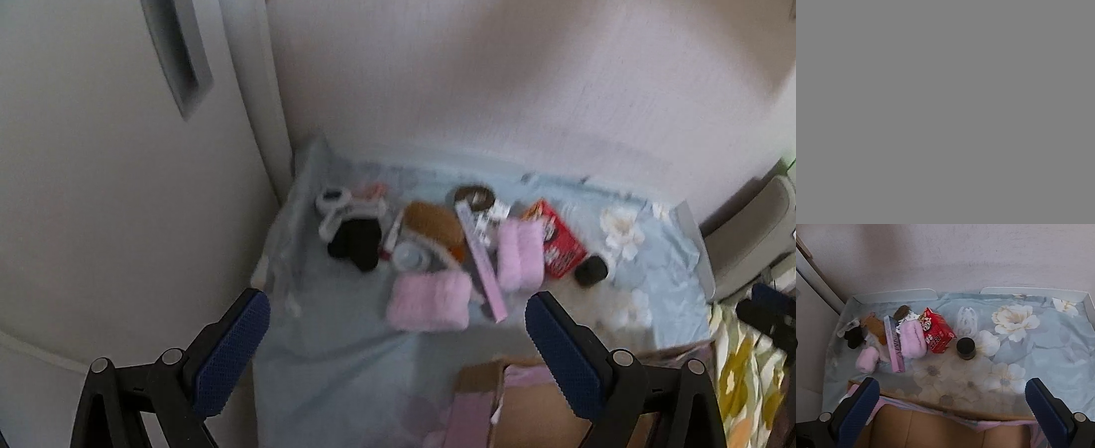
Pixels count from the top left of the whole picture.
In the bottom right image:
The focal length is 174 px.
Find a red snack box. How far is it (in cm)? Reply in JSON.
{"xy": [937, 330], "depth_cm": 32.4}
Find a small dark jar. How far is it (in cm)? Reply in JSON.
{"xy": [966, 348], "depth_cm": 31.4}
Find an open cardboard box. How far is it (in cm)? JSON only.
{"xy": [948, 444], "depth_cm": 24.6}
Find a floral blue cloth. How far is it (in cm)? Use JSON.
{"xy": [1036, 352], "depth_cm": 30.4}
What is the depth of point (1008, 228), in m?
0.237
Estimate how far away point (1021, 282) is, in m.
0.337
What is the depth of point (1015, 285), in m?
0.349
